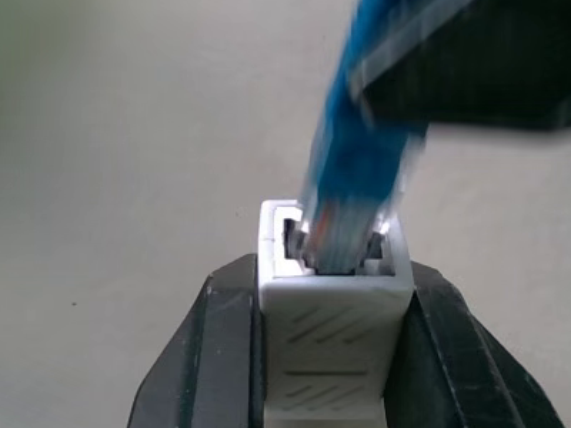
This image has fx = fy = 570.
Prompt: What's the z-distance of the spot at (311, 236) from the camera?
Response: 3.0 inches

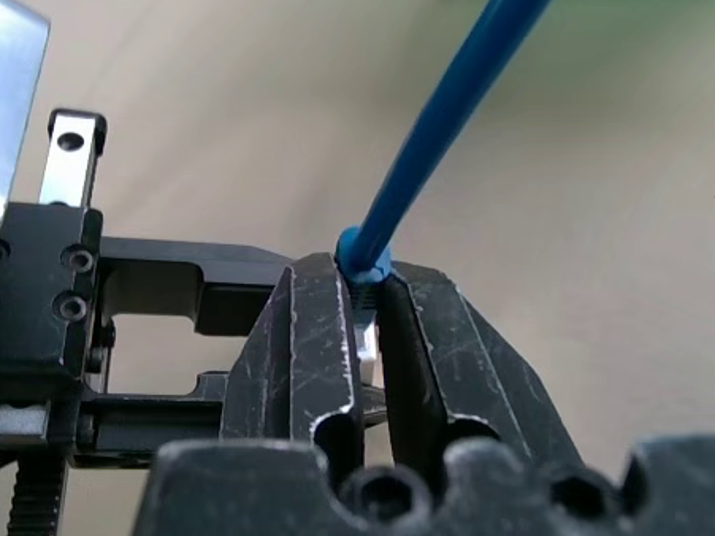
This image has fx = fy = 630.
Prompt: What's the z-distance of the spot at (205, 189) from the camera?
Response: 8.2 inches

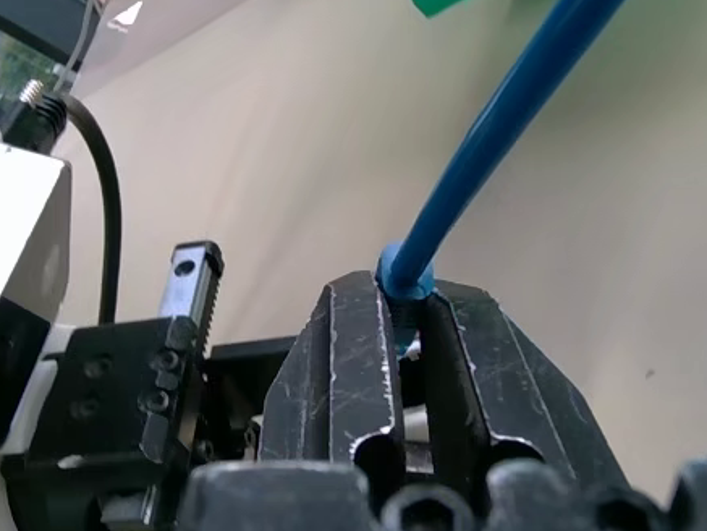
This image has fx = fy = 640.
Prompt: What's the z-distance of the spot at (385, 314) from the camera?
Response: 3.2 inches

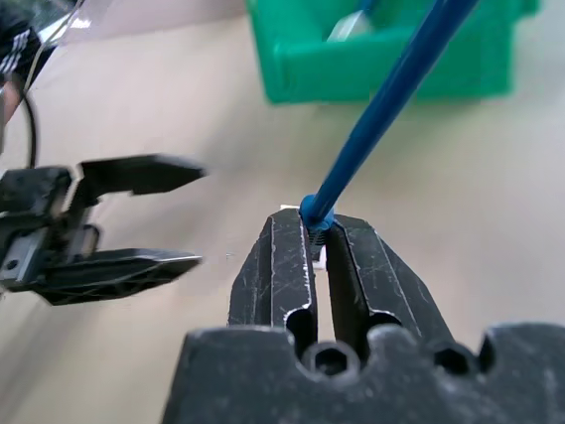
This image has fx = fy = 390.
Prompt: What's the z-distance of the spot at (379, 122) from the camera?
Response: 2.7 inches

